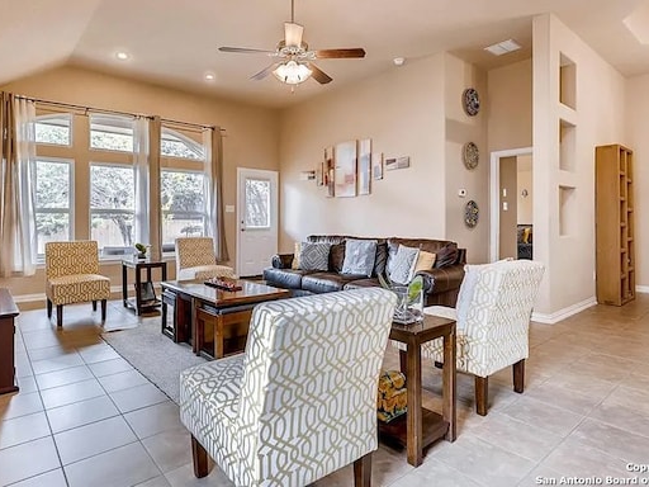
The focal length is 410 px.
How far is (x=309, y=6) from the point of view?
13.4ft

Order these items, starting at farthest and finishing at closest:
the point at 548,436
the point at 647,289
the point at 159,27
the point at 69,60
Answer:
the point at 647,289, the point at 69,60, the point at 159,27, the point at 548,436

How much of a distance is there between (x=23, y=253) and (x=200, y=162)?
2982 mm

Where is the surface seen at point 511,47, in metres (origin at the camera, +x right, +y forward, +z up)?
(2.34, 5.28, 2.46)

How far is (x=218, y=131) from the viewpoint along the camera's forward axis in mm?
7023

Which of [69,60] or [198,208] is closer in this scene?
[69,60]

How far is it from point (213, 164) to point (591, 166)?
18.3ft

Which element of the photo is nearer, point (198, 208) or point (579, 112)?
point (579, 112)

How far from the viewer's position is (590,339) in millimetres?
3961

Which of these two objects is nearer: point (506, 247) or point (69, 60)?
point (69, 60)

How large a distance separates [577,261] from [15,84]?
296 inches

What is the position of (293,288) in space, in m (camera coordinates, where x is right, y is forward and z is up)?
(-0.40, 5.24, -0.58)

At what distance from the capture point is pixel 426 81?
18.4ft

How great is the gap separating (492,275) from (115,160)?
19.1ft

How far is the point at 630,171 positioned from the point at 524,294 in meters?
5.27

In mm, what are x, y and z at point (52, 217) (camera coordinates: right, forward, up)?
(-3848, 5651, 367)

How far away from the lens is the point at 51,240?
5.65 meters

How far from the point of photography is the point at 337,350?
137 centimetres

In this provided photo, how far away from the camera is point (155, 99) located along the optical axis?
645 centimetres

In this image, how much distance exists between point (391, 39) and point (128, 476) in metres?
4.99

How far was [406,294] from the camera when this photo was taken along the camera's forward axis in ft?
6.81

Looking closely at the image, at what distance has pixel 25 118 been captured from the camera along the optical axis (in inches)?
204

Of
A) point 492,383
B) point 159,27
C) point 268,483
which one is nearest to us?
point 268,483
